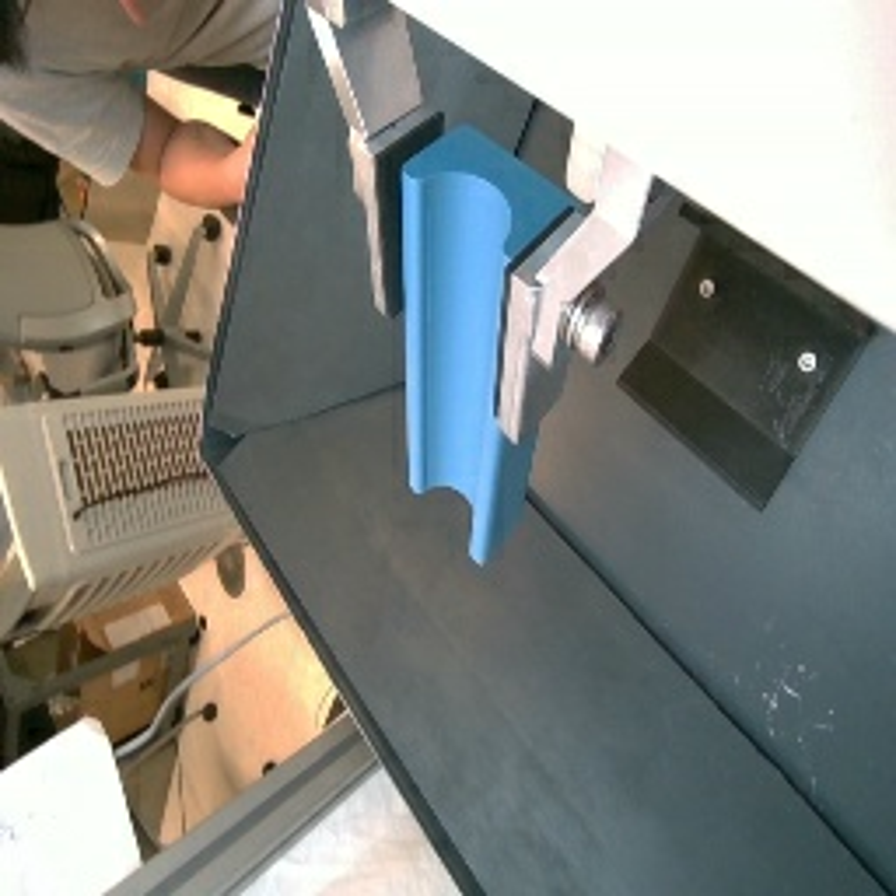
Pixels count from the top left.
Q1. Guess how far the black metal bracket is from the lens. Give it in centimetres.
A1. Roughly 38.4 centimetres

